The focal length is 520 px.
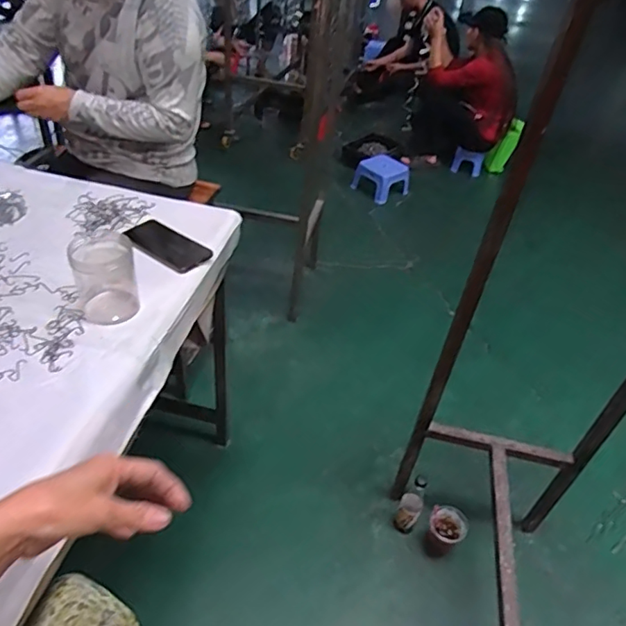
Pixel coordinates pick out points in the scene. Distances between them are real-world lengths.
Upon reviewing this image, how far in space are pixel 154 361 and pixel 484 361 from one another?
1.42m

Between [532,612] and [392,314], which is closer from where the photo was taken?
[532,612]

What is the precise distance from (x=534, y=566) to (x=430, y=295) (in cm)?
116.4

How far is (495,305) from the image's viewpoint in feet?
7.21

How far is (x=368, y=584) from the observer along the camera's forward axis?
133.7 cm

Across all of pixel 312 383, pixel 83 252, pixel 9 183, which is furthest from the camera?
pixel 312 383

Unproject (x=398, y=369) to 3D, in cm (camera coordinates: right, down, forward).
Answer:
(29.9, 19.7, 182.1)

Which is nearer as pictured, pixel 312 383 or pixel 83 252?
pixel 83 252

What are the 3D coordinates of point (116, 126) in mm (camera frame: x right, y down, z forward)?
(-459, -435, 1219)

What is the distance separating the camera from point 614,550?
53.89 inches

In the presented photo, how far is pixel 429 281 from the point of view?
8.067 feet

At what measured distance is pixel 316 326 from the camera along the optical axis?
6.581ft

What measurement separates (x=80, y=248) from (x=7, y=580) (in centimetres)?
44.6

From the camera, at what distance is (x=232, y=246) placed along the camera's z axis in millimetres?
1084

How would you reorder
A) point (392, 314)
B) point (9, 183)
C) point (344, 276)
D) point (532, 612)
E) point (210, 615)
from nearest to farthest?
point (9, 183)
point (210, 615)
point (532, 612)
point (392, 314)
point (344, 276)

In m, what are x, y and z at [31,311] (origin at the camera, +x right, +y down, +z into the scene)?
(-0.437, -0.003, 0.812)

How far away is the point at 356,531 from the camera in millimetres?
1448

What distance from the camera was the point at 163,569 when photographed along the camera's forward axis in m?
1.32

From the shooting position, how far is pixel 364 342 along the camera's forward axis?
1.93 meters

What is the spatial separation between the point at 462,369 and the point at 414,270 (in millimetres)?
768

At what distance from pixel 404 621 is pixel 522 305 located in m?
1.45

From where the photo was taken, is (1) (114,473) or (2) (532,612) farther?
(2) (532,612)

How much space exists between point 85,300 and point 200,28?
67.5cm
